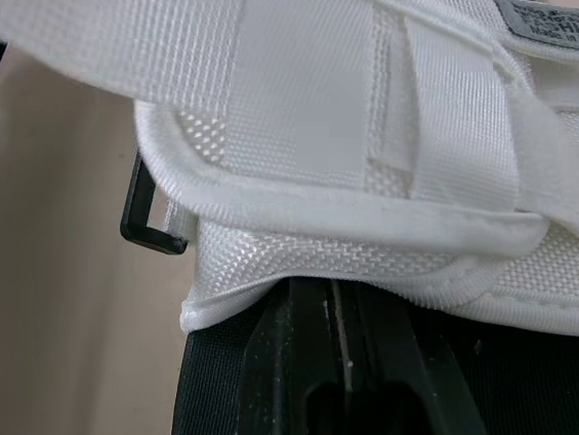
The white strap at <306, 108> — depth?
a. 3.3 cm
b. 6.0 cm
b
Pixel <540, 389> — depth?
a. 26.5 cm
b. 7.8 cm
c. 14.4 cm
b
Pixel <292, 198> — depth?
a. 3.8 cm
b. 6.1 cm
b
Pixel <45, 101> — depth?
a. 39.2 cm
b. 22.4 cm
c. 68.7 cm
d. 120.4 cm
b
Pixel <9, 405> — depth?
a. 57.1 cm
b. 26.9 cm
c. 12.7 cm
c
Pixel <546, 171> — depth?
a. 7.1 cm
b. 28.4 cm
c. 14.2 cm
a
